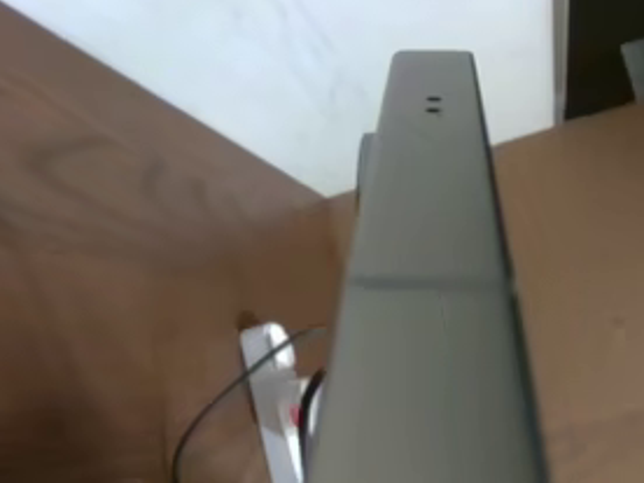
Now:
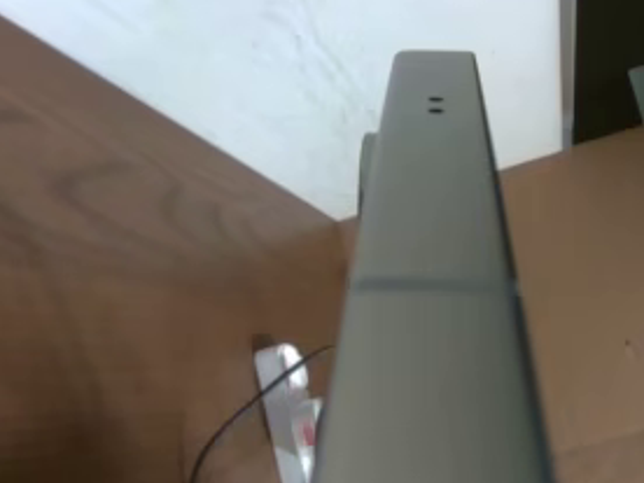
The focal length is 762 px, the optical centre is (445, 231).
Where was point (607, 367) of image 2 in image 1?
[599, 346]
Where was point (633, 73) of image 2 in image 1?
[626, 48]
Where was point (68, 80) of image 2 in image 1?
[42, 51]
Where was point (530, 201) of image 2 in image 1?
[521, 178]
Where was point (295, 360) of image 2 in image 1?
[281, 339]
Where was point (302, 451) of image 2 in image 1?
[288, 431]
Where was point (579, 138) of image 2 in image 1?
[571, 115]
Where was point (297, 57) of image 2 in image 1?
[281, 28]
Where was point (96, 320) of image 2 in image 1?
[73, 300]
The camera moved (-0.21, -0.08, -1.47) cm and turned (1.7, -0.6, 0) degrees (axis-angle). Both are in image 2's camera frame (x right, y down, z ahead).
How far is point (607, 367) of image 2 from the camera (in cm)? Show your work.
Same point in image 1: (599, 346)
Lens distortion: small
Without the rotation = (599, 346) rotated by (-1.7, 0.6, 0) degrees = (608, 370)
Shift in y = 370 − 367 = 3 px, too small to triangulate
Depth by eye ≈ 104.2 cm
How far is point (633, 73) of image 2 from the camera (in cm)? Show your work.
Same point in image 1: (626, 48)
Lens distortion: small
Without the rotation = (626, 48) rotated by (-1.7, 0.6, 0) degrees = (633, 71)
Shift in y = 71 − 73 = -2 px, too small to triangulate
Depth by eye ≈ 109.9 cm
